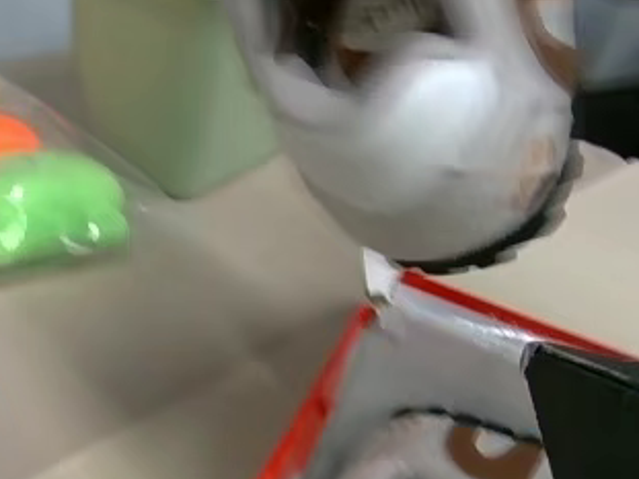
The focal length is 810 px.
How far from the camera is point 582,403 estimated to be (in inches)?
3.74

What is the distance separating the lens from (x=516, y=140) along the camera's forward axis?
0.17 m

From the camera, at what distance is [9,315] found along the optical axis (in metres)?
0.37

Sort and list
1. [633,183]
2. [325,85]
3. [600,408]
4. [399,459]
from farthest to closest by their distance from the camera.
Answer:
[633,183], [399,459], [325,85], [600,408]

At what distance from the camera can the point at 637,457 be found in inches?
3.27

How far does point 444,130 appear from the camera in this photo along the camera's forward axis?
16.2cm

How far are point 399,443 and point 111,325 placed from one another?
0.16 metres

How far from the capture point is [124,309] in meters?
0.39

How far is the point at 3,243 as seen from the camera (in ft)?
1.23

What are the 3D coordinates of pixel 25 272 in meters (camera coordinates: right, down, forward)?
(-0.147, 0.016, 0.392)

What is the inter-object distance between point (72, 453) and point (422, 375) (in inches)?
5.43

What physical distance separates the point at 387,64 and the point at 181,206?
342mm

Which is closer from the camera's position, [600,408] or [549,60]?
[600,408]

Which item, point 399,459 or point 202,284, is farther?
point 202,284

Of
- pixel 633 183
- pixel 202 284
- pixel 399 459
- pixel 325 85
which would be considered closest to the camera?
pixel 325 85

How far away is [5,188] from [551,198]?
282 millimetres

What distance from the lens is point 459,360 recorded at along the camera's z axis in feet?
0.99

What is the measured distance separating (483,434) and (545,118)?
14.6 cm

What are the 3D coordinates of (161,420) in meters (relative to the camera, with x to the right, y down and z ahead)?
(-0.066, 0.076, 0.332)

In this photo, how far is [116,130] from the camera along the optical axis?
502 mm

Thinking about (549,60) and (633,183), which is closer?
(549,60)

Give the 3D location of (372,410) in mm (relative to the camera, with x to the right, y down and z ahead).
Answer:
(20, 64, 304)

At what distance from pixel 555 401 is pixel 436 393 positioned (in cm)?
20.5
